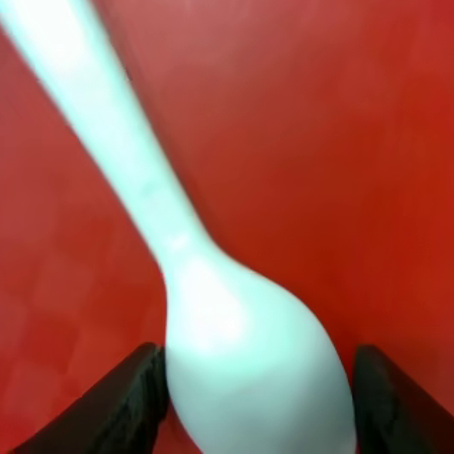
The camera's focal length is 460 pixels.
What's the left-right, up-down, front-back correction to get the jaws on the spoon at pixel <234, 341>? Report lengths in centimetres. Answer in a sentence. Answer: The hand-frame displacement from the fingertips to the spoon at pixel <234, 341> is 0.4 cm to the left, 0.6 cm up and 0.1 cm forward.
